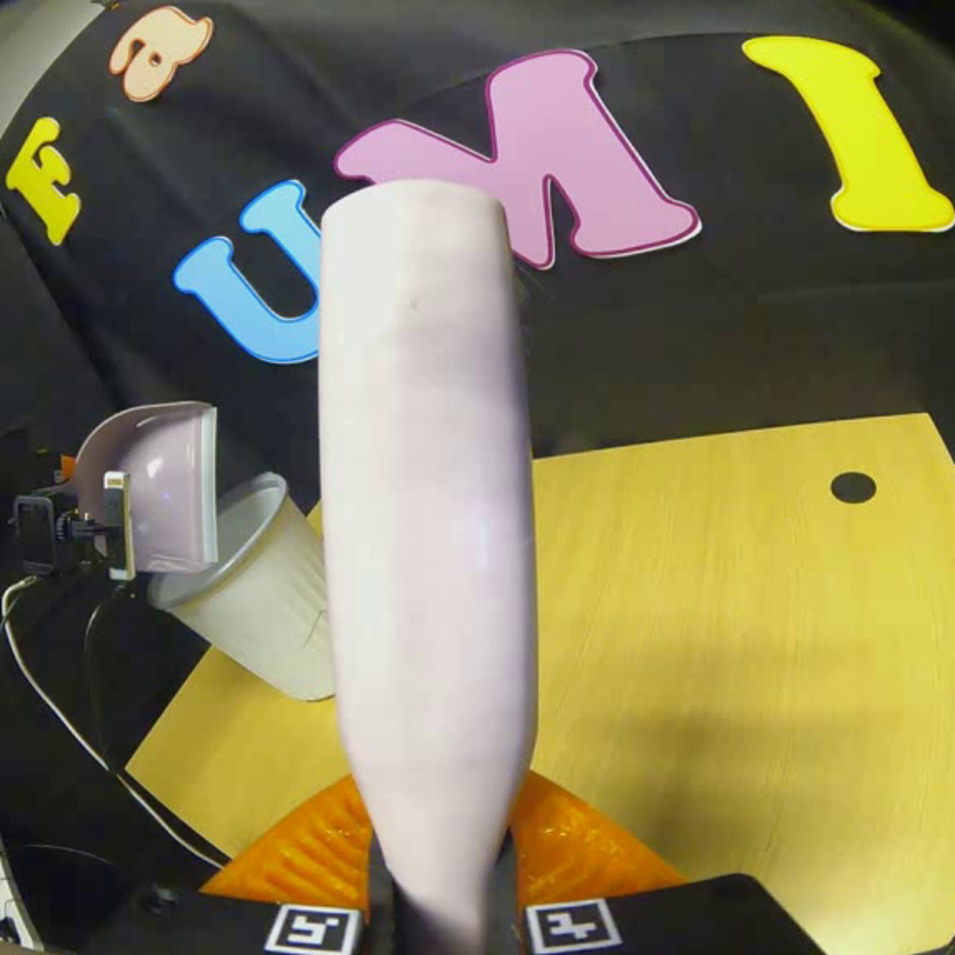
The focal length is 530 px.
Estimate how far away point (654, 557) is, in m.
0.597
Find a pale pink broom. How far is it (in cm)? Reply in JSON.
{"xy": [424, 515], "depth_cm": 8.5}
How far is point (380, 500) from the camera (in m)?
0.086
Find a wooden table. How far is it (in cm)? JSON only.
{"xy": [774, 649], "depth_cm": 43.4}
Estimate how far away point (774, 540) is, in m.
0.520
